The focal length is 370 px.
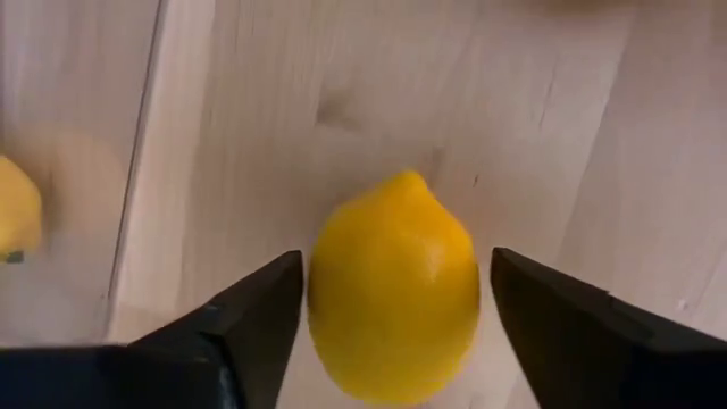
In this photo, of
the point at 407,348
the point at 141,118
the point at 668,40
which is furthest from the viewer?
the point at 141,118

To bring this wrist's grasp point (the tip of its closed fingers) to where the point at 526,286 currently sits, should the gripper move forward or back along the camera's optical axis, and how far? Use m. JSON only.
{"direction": "back", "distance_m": 0.023}

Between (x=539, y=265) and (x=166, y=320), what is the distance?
0.159 m

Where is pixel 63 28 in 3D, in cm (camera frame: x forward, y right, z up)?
(15.6, -12.7, 7.5)

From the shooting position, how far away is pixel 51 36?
157 mm

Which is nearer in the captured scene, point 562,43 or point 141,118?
point 562,43

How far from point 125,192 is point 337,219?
0.112 m

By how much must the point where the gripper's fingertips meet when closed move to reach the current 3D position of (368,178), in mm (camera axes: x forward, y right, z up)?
(31, -8, 28)

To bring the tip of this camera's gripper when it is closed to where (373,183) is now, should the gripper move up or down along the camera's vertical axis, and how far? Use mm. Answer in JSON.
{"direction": "up", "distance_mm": 27}

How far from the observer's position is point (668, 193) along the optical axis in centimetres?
12.2

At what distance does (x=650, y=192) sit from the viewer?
0.123 meters

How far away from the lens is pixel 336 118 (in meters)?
0.139

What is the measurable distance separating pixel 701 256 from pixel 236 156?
0.558ft

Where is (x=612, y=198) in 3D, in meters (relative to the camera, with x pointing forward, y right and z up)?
(0.125, 0.085, 0.002)

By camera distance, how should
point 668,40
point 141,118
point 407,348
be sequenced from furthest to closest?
point 141,118, point 668,40, point 407,348

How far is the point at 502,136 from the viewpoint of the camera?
0.129 m

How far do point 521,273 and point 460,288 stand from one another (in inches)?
0.64

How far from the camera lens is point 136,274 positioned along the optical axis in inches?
6.62

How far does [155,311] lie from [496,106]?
0.170m

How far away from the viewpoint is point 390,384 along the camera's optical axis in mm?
98

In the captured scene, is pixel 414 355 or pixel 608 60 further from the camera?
pixel 608 60

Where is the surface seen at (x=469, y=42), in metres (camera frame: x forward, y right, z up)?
(0.126, 0.037, 0.056)

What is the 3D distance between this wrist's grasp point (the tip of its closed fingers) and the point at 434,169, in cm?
4.4

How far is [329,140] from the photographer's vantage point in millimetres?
141

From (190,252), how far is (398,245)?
0.107m

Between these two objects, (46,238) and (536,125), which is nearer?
(536,125)

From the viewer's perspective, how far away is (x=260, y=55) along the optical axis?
0.462 ft
